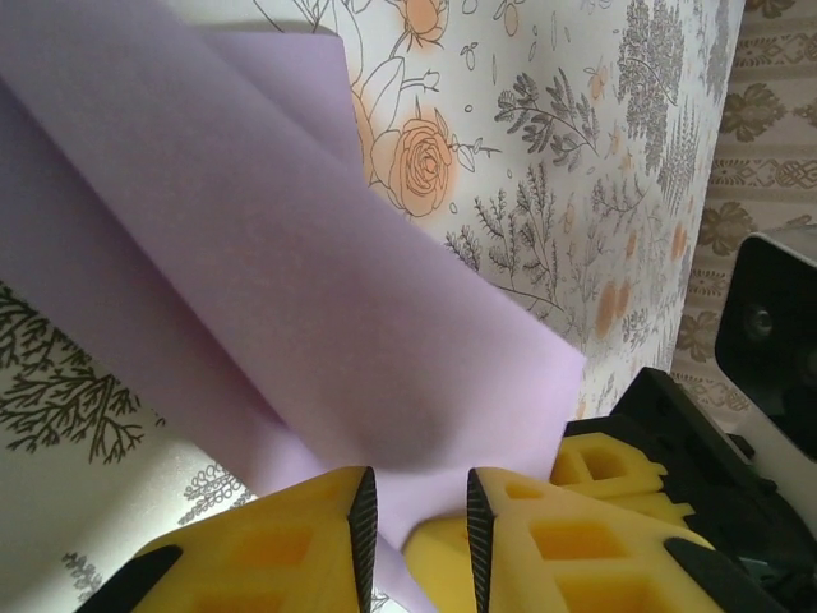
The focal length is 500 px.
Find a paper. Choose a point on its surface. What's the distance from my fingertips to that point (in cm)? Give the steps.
Where the fingertips would meet: pixel (422, 489), depth ~ 9.4 cm
Paper: pixel (321, 282), depth ~ 8.7 cm
Forward = object depth - fingertip depth = 8.7 - 9.4 = -0.7 cm
Right of the fingertips ~ -1.8 cm
Down from the fingertips ~ -3.9 cm
Straight-line distance = sqrt(forward**2 + right**2 + down**2) = sqrt((-0.7)**2 + (-1.8)**2 + (-3.9)**2) = 4.4 cm
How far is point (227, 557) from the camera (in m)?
0.064
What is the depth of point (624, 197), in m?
0.306
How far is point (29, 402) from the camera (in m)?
0.073
